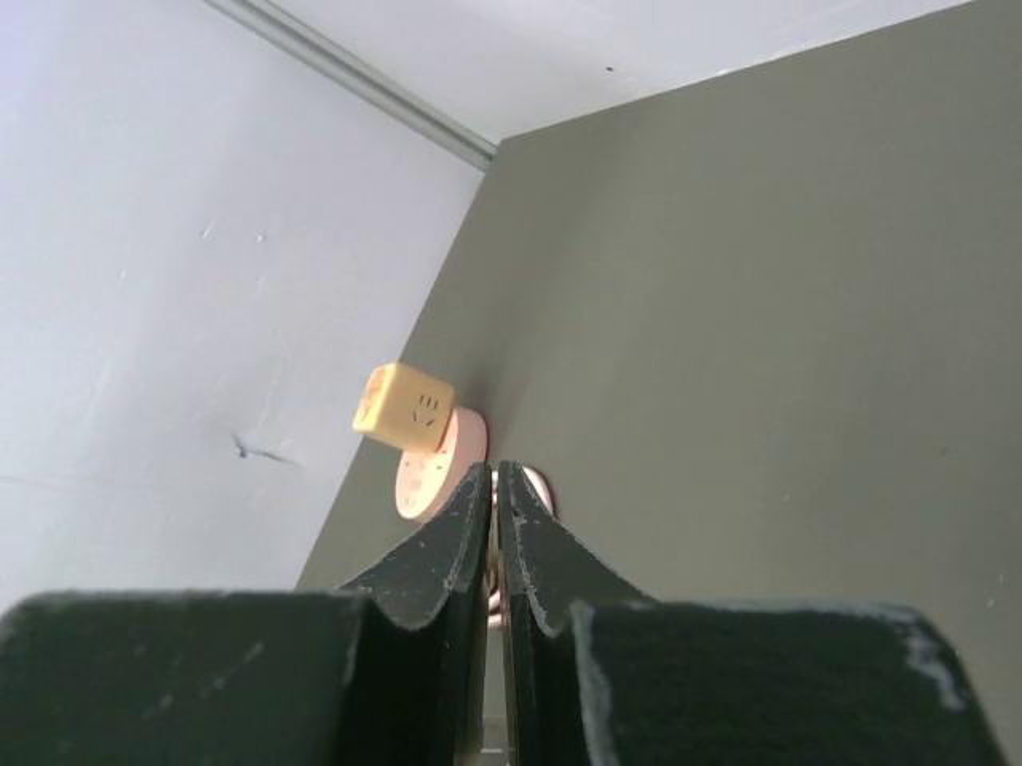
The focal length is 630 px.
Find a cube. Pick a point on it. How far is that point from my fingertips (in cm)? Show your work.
Where the fingertips would meet: at (495, 473), depth ≈ 14.9 cm
Cube: at (406, 406), depth ≈ 48.0 cm
Forward = object depth − fingertip depth = 48.0 − 14.9 = 33.1 cm
Right of the fingertips ≈ -7.6 cm
Down from the fingertips ≈ -0.7 cm
Total distance = √(forward² + right² + down²) = √(33.1² + (-7.6)² + (-0.7)²) = 34.0 cm
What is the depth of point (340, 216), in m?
0.76
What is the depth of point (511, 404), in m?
0.49
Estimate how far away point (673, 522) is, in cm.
30.7
